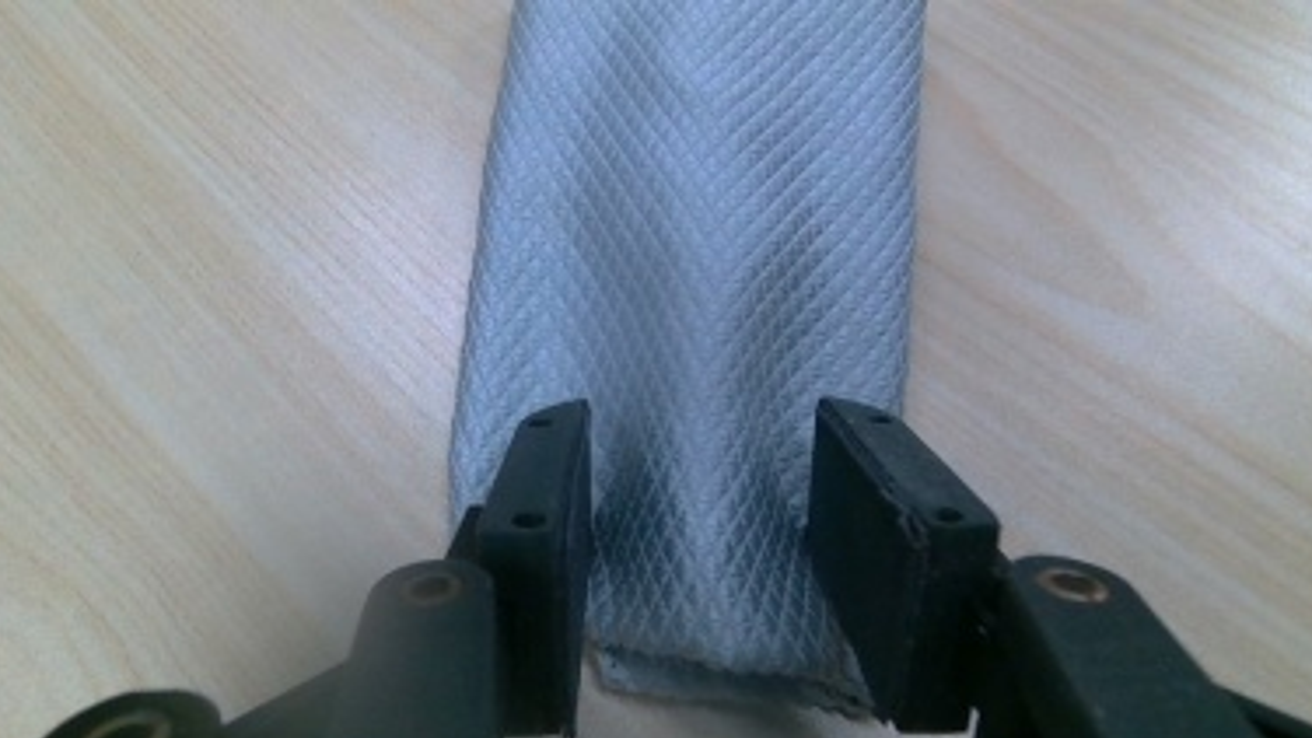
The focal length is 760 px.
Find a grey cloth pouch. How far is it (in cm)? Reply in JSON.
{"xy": [690, 278], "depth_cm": 10.8}
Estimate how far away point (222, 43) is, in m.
0.149
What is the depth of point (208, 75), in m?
0.146
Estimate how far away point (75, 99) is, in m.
0.142
